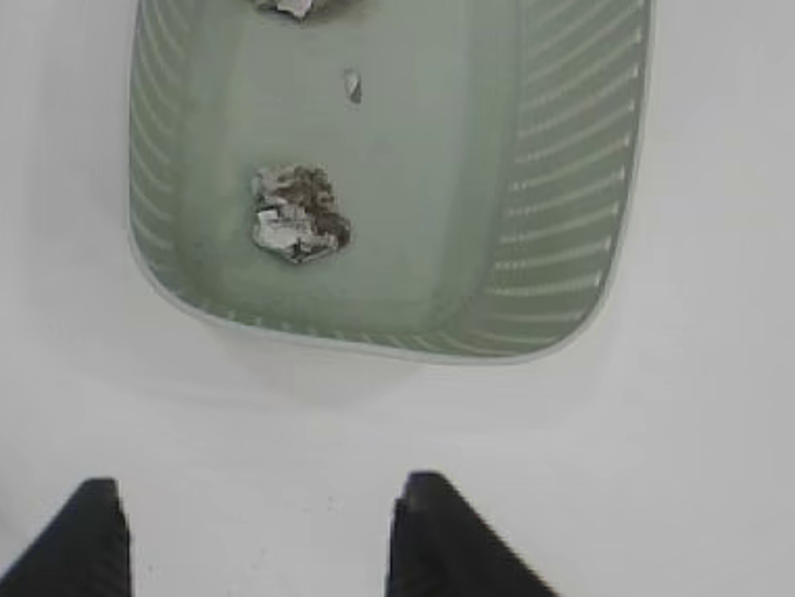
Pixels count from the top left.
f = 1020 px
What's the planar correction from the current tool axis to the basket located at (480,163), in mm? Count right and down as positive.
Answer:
[+94, +48]
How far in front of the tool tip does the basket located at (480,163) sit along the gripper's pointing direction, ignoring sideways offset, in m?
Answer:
0.284
